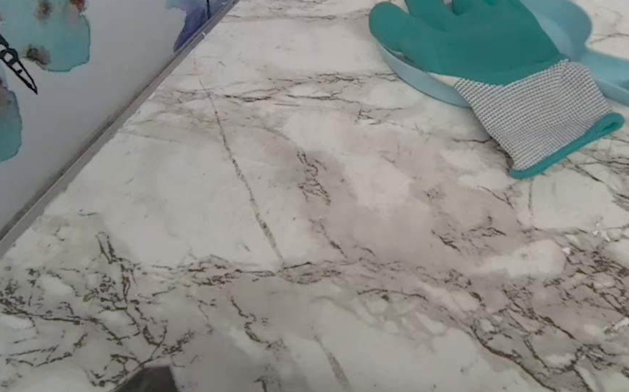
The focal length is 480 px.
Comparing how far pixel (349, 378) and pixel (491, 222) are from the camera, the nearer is pixel (349, 378).
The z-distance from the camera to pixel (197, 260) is 0.251 meters.
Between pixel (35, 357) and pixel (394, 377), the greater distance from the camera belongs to pixel (35, 357).
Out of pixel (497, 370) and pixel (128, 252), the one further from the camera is pixel (128, 252).
